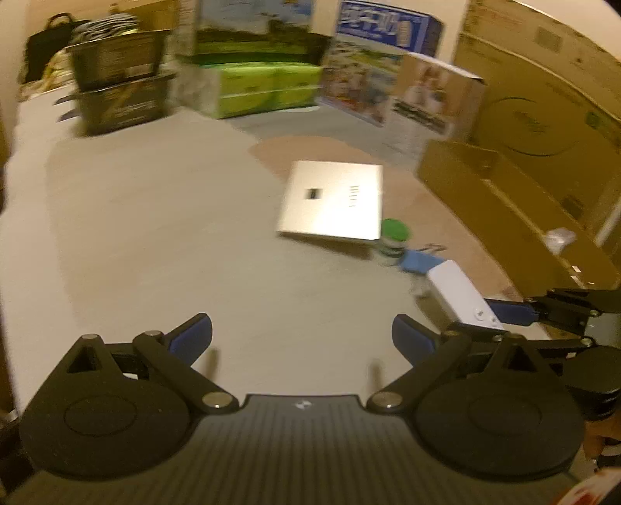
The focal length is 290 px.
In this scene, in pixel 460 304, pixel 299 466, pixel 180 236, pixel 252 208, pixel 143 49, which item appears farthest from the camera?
pixel 143 49

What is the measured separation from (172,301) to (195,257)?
4.6 cm

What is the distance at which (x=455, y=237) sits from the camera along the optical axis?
0.317m

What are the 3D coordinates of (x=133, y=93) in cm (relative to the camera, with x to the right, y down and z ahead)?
(-28.4, -25.4, 37.3)

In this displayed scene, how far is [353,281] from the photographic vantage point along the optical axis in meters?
0.239

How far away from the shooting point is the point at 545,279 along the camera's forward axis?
0.229 metres

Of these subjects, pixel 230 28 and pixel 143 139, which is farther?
pixel 230 28

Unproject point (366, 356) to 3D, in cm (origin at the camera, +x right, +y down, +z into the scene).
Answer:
(4.5, 7.7, 18.9)

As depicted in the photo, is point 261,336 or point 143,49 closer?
point 261,336

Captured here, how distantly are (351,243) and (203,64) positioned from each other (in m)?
0.423

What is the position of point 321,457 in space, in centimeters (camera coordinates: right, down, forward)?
(0.3, 3.9, 4.2)

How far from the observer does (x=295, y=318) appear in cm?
20.4

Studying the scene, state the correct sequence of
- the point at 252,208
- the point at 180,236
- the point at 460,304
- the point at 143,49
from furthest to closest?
the point at 143,49, the point at 252,208, the point at 180,236, the point at 460,304

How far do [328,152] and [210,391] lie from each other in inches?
15.97

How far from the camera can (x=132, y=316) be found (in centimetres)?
17.7

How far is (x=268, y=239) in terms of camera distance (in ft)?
0.850

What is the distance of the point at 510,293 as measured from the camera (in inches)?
10.26

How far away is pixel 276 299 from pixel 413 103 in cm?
41.8

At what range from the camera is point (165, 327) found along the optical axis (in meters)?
0.177

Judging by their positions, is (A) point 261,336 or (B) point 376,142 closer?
(A) point 261,336

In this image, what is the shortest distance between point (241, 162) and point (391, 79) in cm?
38.1

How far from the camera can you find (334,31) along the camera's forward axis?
53.3 centimetres

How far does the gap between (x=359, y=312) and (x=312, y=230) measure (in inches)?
3.26
